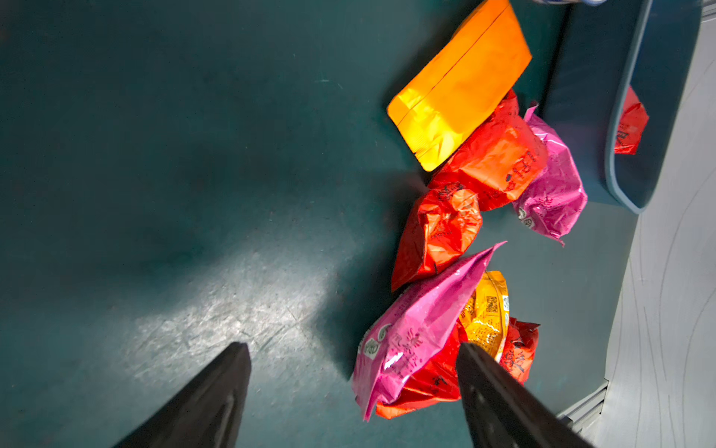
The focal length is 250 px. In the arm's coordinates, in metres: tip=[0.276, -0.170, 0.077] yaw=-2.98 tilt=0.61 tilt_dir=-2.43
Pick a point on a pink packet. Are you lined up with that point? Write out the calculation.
Pink packet: pixel (406, 336)
Where the gripper would land if lowered vertically: (298, 290)
Offset right in the image ≈ 0.050 m
Offset up in the image ≈ -0.022 m
Image right, in the arm's axes = (cos(yaw), sin(yaw)) = (cos(-2.98), sin(-2.98)) = (-0.987, -0.161)
Image up, in the arm's axes = (-sin(yaw), cos(yaw)) = (0.161, -0.987)
Move = offset right × image right + offset up × image up = 0.050 × (-0.987, -0.161) + (-0.022) × (0.161, -0.987) = (-0.053, 0.014) m
Goal = tip + move = (0.276, -0.170) + (-0.053, 0.014) = (0.223, -0.156) m
Length of the move = √((-0.053)² + 0.014²) = 0.055 m
Lined up (within 0.02 m)? 0.055 ≥ 0.02, so no
